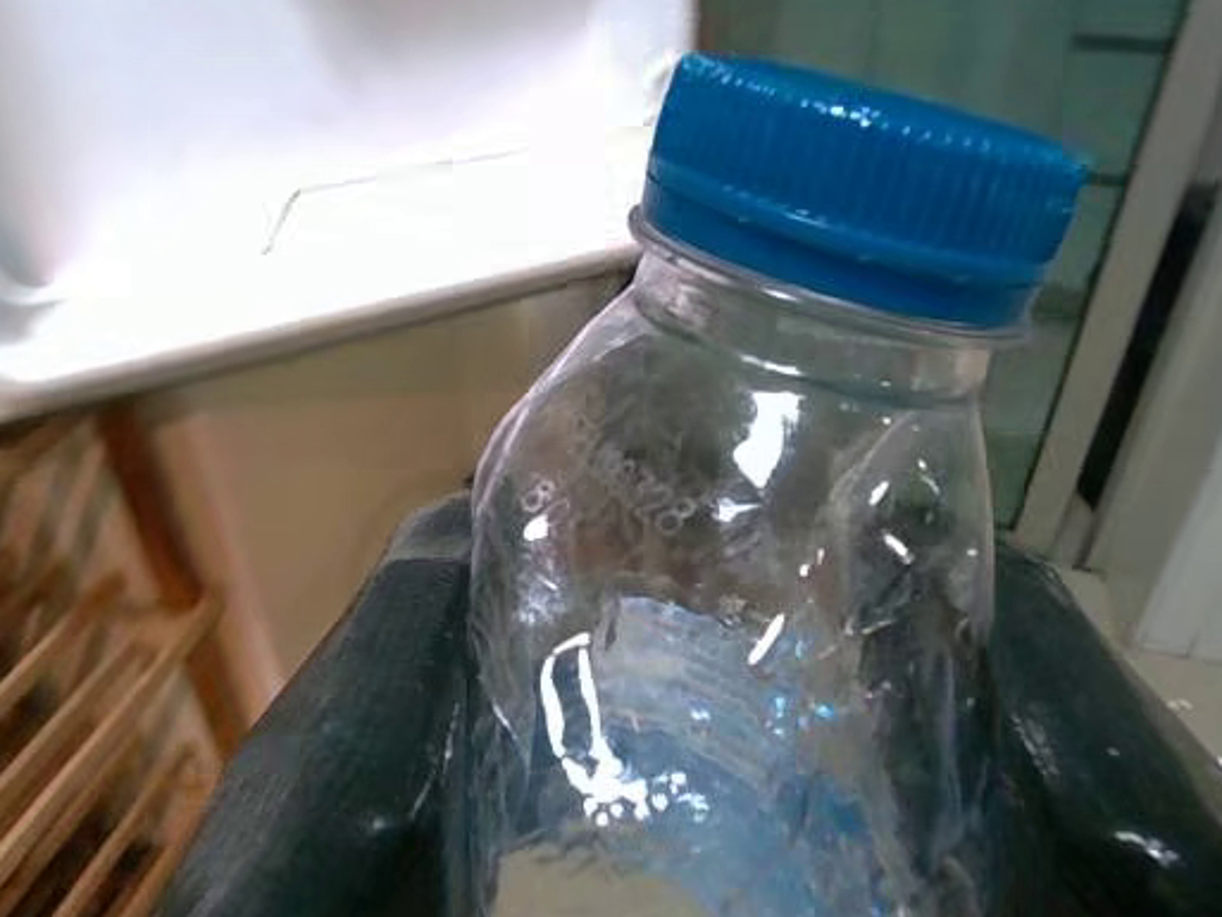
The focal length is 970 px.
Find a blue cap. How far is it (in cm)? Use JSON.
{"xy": [863, 184], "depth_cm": 6.2}
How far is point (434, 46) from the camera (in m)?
0.428
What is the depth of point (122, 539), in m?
0.589
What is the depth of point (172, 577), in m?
0.612
